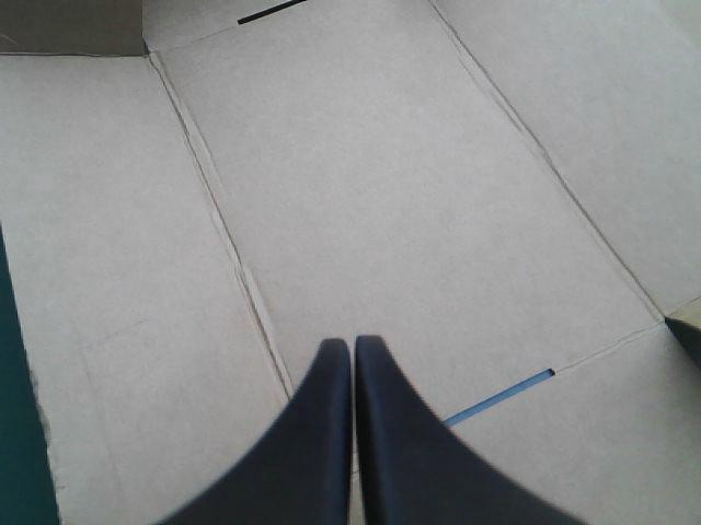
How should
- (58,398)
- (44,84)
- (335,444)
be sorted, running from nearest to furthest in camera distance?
(335,444) < (58,398) < (44,84)

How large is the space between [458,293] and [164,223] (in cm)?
16.4

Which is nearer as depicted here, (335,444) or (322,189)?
(335,444)

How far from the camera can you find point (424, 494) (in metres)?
0.06

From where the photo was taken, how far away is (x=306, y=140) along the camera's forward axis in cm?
31.9

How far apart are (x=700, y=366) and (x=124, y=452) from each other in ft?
0.89

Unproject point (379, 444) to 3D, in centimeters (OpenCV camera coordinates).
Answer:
(0.5, 2.9, 7.6)

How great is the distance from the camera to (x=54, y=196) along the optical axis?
0.31 m

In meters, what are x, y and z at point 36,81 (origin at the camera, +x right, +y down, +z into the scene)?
(-0.194, -0.097, 0.343)

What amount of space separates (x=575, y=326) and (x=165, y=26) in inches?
12.22

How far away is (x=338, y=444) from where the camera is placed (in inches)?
3.00

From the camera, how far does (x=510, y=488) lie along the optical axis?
0.211 feet

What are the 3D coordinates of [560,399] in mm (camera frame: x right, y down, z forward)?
(99, 76, 252)

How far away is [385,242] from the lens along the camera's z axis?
289 millimetres

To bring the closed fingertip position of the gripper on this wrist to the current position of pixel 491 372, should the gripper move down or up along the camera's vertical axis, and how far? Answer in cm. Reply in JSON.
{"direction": "down", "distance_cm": 3.4}

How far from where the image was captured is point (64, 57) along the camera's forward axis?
13.83 inches

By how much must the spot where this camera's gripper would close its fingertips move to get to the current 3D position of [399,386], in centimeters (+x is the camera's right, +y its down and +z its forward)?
(0.7, -0.6, -2.7)

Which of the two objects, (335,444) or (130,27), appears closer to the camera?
(335,444)

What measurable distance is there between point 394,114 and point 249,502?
283mm

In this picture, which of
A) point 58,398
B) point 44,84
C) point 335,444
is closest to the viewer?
point 335,444

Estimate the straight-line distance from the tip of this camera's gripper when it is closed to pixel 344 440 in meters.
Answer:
0.04

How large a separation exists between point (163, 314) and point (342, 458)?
0.23 m

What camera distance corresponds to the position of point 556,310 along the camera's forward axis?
26.9cm

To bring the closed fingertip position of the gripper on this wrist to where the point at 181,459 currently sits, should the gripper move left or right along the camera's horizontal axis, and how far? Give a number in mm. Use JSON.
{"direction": "left", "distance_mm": 77}

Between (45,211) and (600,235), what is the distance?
30.4 cm

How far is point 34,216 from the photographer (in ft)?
1.01

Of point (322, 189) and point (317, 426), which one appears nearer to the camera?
point (317, 426)
